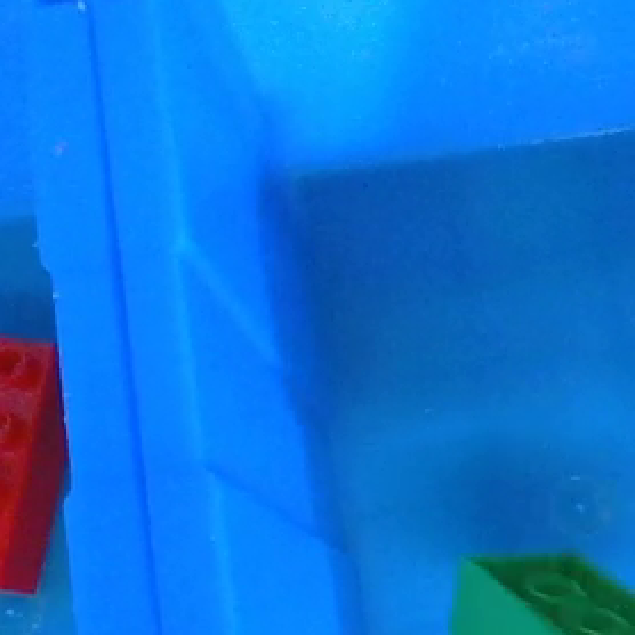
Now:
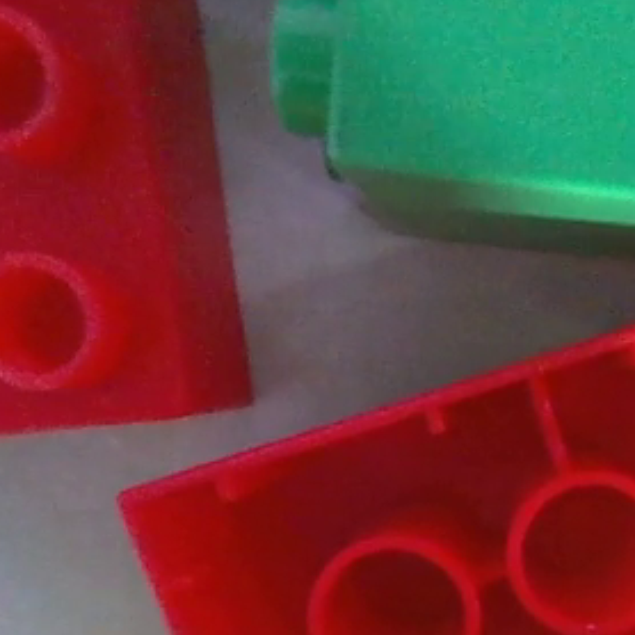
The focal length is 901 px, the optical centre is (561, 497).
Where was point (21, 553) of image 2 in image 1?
out of view
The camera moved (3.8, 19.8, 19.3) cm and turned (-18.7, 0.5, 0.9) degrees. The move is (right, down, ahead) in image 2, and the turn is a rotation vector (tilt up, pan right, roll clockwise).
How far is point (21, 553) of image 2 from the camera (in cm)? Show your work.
In image 1: out of view, so can't triangulate
Estimated depth ≈ 8.7 cm
